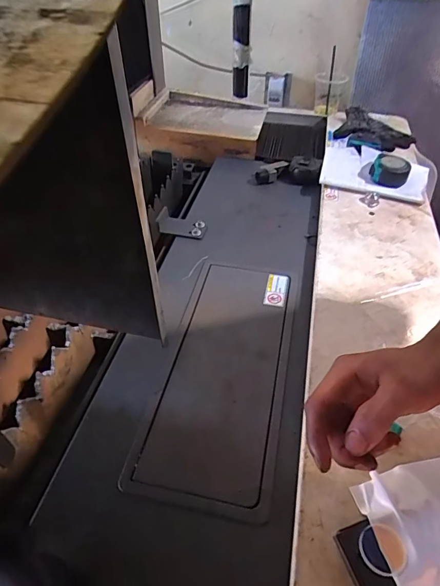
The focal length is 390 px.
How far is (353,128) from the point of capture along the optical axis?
1043 mm

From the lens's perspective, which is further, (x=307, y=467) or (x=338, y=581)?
(x=307, y=467)

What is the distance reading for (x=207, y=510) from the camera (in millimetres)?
395

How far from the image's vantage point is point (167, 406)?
0.463 m

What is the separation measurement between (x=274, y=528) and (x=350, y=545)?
2.93 inches

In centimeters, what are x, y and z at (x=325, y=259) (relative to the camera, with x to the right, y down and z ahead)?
(17.6, -5.6, 65.5)

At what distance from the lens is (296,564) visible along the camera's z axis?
0.349m

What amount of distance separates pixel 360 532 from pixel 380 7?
2181 mm

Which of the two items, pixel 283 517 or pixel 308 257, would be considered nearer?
pixel 283 517

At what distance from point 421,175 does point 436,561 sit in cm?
75.4

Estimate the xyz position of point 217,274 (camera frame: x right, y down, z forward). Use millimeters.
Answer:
(-4, -31, 662)

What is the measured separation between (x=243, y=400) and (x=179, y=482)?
0.121 m

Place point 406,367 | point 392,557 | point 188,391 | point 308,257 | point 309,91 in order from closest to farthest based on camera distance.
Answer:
point 406,367
point 392,557
point 188,391
point 308,257
point 309,91

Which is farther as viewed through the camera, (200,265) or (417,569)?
(200,265)

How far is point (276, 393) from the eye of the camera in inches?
19.15

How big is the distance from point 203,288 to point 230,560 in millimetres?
373

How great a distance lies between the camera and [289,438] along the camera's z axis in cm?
44.6

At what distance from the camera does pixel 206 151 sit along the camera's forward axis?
3.260ft

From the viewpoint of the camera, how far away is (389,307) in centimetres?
57.9

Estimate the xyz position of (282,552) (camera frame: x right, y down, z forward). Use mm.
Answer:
(59, 244, 370)

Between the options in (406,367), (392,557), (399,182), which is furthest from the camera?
(399,182)

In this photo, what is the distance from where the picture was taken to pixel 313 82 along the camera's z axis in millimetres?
2139

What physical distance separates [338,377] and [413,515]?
0.535 feet
